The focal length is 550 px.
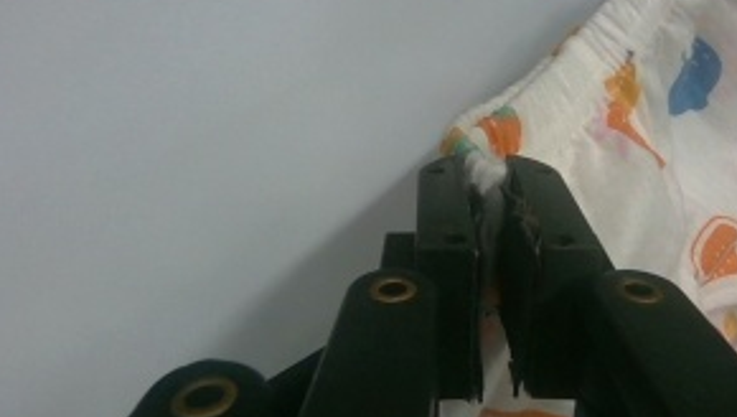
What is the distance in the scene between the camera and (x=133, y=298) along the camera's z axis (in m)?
0.195

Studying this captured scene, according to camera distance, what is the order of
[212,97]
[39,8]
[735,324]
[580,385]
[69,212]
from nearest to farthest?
[580,385], [735,324], [69,212], [212,97], [39,8]

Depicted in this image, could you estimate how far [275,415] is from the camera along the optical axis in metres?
0.062

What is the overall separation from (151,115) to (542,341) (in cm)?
20.3

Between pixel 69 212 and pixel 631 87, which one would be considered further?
pixel 69 212

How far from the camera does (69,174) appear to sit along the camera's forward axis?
0.720 feet

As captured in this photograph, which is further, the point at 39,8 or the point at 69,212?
the point at 39,8

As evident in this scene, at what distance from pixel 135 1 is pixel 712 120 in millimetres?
257

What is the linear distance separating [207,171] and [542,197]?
161 mm

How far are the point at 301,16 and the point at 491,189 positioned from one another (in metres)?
0.199

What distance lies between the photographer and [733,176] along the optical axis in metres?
0.176

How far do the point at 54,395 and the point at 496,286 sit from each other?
5.85 inches

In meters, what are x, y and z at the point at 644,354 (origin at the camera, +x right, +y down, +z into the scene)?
(0.030, 0.016, 0.057)

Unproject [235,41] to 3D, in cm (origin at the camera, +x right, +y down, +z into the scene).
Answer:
(-6.1, -7.7, 25.9)

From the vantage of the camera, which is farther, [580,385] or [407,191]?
[407,191]

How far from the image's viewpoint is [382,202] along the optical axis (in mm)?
215

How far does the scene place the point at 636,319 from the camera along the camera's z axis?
0.062m

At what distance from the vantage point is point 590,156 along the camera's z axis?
0.150m

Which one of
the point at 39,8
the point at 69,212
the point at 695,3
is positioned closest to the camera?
the point at 695,3

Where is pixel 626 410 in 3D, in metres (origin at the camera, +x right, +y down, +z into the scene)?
(0.029, 0.023, 0.061)

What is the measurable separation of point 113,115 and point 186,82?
0.105 ft

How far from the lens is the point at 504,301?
91 mm

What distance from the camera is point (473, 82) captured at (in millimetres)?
250
